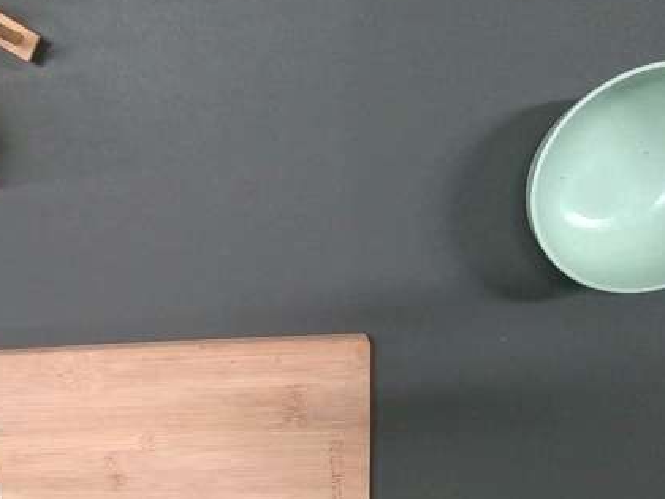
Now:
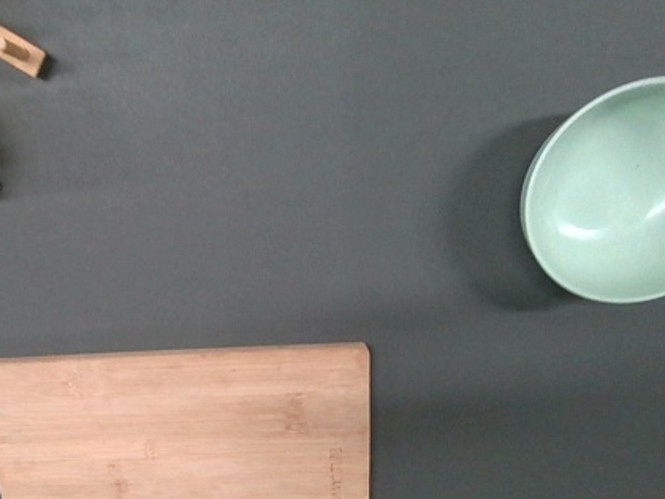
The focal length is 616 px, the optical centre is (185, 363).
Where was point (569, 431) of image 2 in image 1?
[573, 424]
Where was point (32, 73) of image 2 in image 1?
[26, 58]
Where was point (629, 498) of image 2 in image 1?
[633, 491]
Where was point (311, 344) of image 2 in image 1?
[311, 335]
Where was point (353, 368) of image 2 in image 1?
[354, 359]
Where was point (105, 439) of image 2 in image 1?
[102, 432]
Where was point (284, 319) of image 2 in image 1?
[284, 309]
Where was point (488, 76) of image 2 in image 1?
[494, 60]
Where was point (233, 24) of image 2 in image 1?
[232, 6]
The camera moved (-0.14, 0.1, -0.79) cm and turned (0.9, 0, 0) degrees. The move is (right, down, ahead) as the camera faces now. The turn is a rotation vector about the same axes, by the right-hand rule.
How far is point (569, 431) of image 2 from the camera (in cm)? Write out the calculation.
Match in image 1: (573, 424)
Lens distortion: small
Without the rotation = (573, 424) rotated by (-0.9, 0, 0) degrees = (574, 434)
Disparity in x = 574 − 569 = 5 px, too small to triangulate
Depth by eye ≈ 48.1 cm
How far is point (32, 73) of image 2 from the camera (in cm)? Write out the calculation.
Match in image 1: (26, 58)
Lens distortion: small
Without the rotation = (26, 58) rotated by (-0.9, 0, 0) degrees = (27, 70)
Disparity in x = 27 − 32 = -5 px, too small to triangulate
Depth by eye ≈ 44.1 cm
